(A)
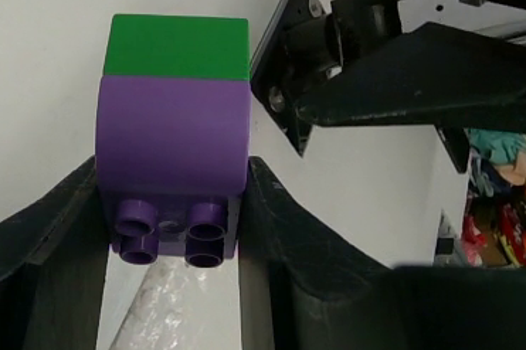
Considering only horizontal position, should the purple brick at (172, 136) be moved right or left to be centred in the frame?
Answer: Right.
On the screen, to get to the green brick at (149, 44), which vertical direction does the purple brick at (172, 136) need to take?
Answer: Up.
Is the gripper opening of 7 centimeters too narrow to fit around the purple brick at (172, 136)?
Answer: No.
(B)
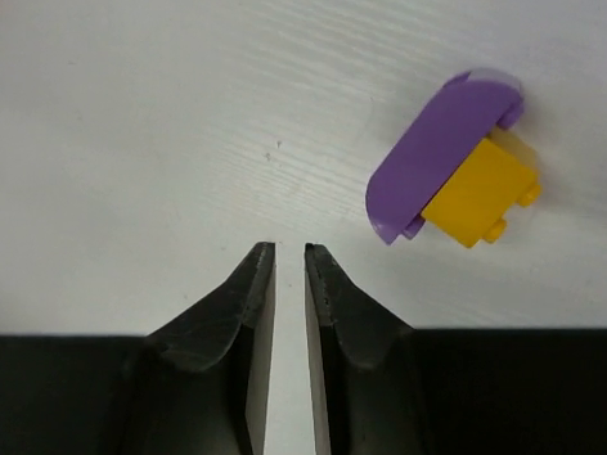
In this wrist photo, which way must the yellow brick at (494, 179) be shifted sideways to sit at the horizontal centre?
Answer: Left.
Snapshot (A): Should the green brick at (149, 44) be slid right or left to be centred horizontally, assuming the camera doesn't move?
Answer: Right.
